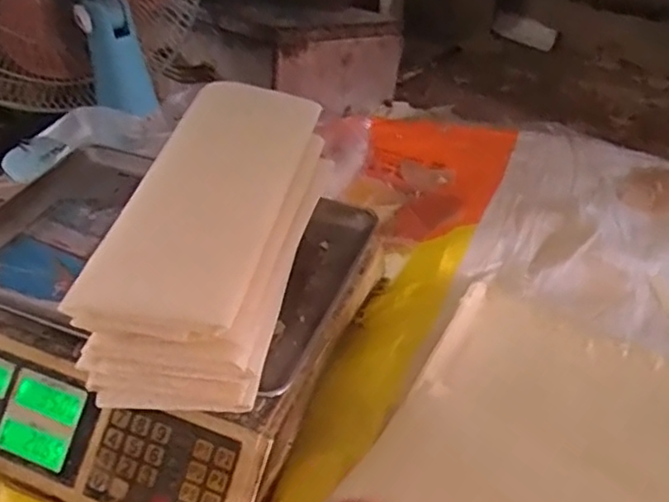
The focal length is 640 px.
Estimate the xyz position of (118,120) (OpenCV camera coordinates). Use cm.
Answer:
(-26.3, -15.9, 77.5)

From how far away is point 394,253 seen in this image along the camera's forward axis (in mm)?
690

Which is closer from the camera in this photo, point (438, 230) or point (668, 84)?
point (438, 230)

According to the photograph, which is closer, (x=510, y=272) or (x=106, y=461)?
(x=106, y=461)

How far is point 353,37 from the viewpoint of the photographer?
930 mm

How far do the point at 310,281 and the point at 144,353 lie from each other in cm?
16.2

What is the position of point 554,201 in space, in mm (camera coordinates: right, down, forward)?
(265, -59, 767)

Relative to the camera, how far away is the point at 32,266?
56.7 cm

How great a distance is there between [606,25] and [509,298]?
0.849 metres

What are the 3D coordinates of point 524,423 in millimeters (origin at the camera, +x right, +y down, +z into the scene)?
(155, 141, 520)

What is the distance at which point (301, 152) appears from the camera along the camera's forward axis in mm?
524

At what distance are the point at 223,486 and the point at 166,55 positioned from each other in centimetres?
63.1

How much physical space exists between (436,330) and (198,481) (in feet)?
0.816

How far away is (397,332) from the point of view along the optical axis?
59.1 cm

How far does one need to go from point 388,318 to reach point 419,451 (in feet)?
0.507

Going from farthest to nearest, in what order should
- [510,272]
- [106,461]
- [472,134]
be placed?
1. [472,134]
2. [510,272]
3. [106,461]

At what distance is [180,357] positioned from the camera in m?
0.419

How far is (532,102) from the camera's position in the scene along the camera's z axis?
109.5cm

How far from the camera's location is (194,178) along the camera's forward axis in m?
0.482

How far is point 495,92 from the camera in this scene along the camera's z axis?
3.683ft

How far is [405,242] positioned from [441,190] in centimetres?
12.4

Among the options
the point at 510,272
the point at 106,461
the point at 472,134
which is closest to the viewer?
the point at 106,461

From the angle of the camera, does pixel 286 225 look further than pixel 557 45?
No
